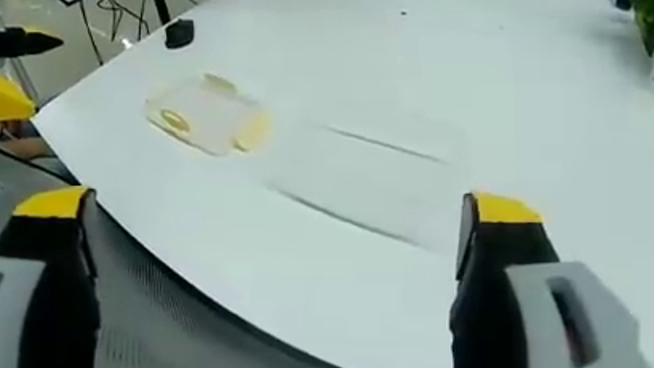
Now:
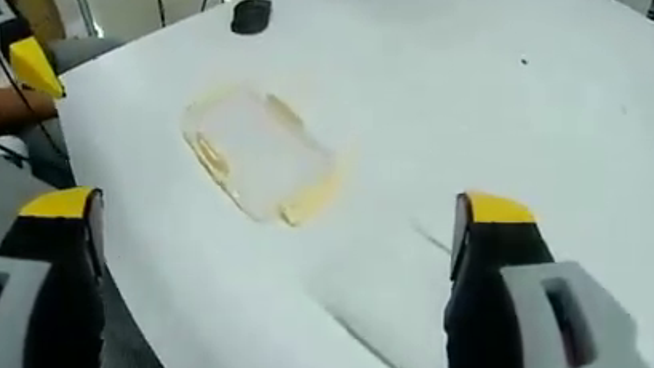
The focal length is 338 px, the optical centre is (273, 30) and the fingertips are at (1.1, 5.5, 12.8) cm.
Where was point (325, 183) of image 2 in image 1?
[261, 121]
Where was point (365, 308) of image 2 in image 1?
[311, 187]
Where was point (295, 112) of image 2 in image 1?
[228, 81]
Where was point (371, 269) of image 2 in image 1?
[308, 162]
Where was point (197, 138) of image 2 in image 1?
[161, 114]
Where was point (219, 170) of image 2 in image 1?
[182, 129]
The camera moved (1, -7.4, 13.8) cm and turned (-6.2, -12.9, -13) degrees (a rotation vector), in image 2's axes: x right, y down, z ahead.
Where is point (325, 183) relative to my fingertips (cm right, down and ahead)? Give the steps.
Same point in image 1: (261, 121)
Lens distortion: too large to triangulate
Estimated depth ~ 30.5 cm
Right of the camera ~ 5.1 cm
Down from the camera ~ 15.0 cm
Offset = (right, down, depth) - fingertips = (5.1, 15.0, 30.5) - (1.1, 5.5, 12.8) = (4.0, 9.5, 17.7) cm
Would closing now pinch that exact spot? no
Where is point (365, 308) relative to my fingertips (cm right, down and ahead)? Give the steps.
Same point in image 1: (311, 187)
Lens distortion: too large to triangulate
Estimated depth ~ 19.2 cm
Right of the camera ~ 7.2 cm
Down from the camera ~ 21.9 cm
Offset = (right, down, depth) - fingertips = (7.2, 21.9, 19.2) - (1.1, 5.5, 12.8) = (6.1, 16.4, 6.4) cm
Would closing now pinch that exact spot? no
